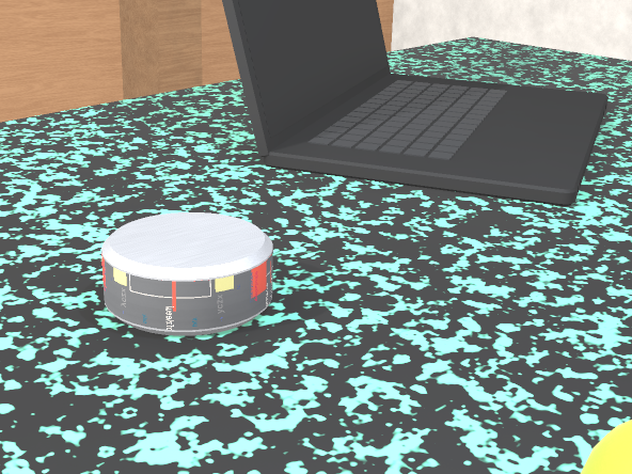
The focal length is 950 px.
| less depth (the point at column 626, row 317 vs the laptop at pixel column 386, row 119) | point at column 626, row 317 |
| the can at pixel column 187, row 273/the point at column 318, row 60 farther from lens | point at column 318, row 60 |
| nearest pick (the point at column 238, row 113, the point at column 265, row 296) | point at column 265, row 296 |
